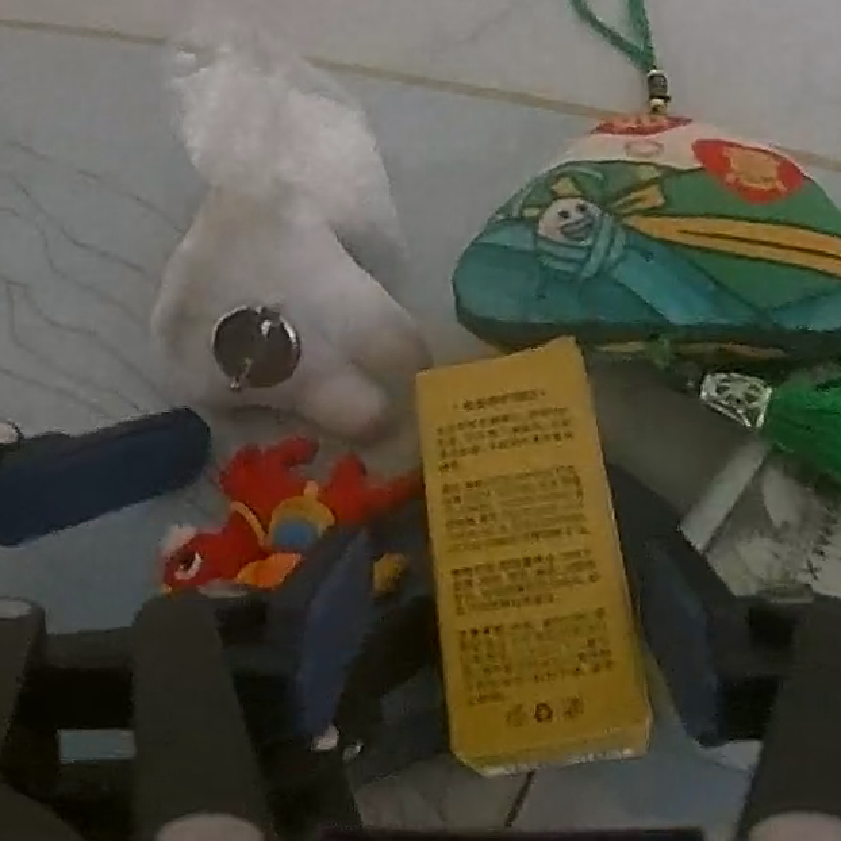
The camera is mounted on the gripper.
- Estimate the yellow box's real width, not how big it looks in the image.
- 2.6 cm
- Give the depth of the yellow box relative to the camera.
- 12.9 cm
